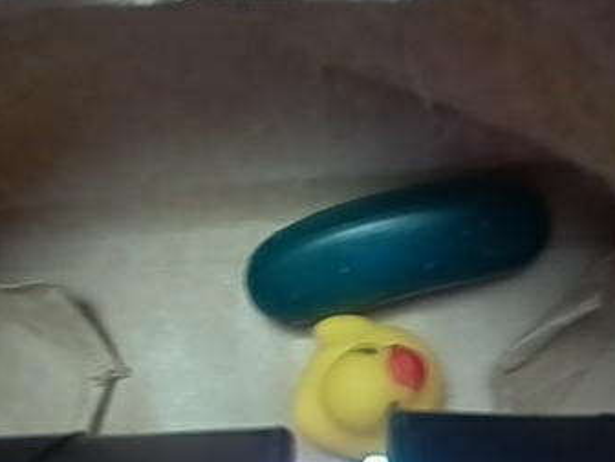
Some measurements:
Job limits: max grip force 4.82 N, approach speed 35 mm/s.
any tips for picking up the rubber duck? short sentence Grip it gently around the body, since it looks soft and could squash.
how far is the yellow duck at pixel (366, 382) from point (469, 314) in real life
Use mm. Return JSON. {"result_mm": 32}
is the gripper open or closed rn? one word Open
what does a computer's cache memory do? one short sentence It keeps frequently used data close to the processor so it can be accessed faster.
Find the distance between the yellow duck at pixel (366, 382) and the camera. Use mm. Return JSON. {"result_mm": 134}
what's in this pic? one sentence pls A yellow rubber duck lies next to a smooth, dark teal elongated object on a pale brown, papery-looking surface, with the dark gripper fingers at the bottom edge.
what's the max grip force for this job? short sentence The max grip force is 4.82 N.
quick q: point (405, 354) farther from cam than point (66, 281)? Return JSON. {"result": false}
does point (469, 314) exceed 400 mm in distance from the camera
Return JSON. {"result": false}
